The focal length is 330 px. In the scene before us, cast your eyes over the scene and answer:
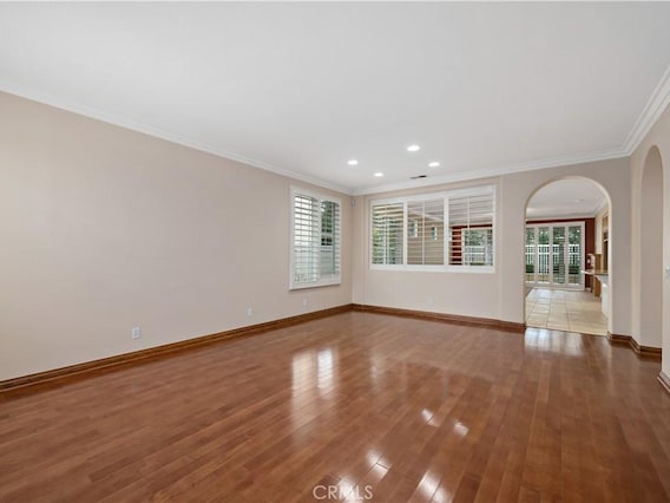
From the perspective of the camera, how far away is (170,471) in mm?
1761

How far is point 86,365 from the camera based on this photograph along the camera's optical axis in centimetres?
321

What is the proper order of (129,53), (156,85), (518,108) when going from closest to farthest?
(129,53)
(156,85)
(518,108)

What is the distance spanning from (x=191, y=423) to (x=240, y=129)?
3107 millimetres

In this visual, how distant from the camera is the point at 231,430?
2.20m

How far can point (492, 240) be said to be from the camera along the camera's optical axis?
5.82m

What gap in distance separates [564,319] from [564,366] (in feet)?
10.9

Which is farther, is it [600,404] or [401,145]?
[401,145]

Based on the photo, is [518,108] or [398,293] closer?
[518,108]

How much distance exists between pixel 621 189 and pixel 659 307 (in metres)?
1.71

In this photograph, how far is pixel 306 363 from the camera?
363 cm

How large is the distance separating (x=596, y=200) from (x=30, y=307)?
39.4ft

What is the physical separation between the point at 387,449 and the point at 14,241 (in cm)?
353

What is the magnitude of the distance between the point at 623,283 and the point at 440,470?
459 centimetres

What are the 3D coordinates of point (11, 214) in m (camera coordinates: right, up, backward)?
(-2.89, 0.33, -2.77)

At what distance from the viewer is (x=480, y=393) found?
9.50ft

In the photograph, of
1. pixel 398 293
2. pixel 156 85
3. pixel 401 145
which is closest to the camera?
pixel 156 85

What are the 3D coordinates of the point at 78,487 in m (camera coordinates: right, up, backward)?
(-1.33, -1.22, -1.63)

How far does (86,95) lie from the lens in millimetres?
2980

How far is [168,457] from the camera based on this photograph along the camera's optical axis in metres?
1.88

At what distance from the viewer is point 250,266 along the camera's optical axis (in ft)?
16.6

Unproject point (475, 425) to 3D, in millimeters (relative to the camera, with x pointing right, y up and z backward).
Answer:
(986, -1227, -2347)

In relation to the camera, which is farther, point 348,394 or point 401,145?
point 401,145
